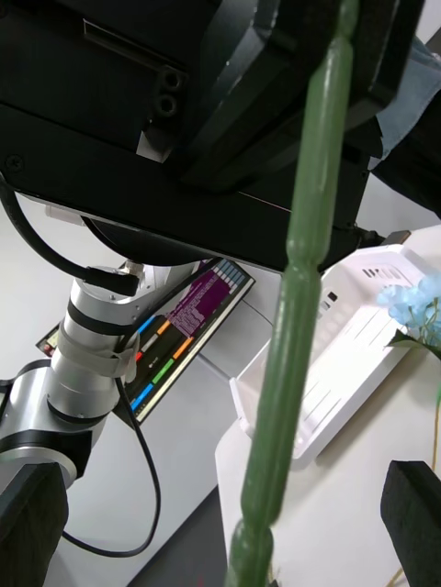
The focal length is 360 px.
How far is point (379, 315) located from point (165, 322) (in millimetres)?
1485

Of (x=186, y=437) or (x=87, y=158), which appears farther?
(x=186, y=437)

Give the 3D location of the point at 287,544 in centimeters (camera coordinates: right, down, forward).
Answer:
(9.3, 32.6, 46.6)

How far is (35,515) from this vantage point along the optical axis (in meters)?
0.09

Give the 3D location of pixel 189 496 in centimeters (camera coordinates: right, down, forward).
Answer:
(-18.7, 145.6, 258.0)

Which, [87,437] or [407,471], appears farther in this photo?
[87,437]

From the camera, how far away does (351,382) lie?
0.59 meters

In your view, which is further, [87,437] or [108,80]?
[87,437]

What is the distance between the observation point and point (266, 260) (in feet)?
0.39

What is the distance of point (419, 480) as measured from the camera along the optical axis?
8.4cm

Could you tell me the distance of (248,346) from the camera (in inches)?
96.74

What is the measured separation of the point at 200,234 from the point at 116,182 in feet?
0.09

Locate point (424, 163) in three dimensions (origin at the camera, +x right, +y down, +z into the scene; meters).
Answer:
(0.697, -0.438, 1.192)

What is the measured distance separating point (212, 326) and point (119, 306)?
179.8 cm

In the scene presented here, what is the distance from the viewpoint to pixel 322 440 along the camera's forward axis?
511 millimetres

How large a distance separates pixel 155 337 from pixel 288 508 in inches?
61.77

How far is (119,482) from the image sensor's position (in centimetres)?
253.3

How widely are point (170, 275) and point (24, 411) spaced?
0.646ft

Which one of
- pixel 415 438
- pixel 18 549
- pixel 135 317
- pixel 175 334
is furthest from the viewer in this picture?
pixel 175 334

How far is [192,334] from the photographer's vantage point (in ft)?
6.73

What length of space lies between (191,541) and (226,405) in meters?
0.88

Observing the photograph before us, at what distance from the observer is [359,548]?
1.228 ft

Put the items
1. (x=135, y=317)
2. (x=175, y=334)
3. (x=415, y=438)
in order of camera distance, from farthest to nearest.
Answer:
(x=175, y=334)
(x=415, y=438)
(x=135, y=317)
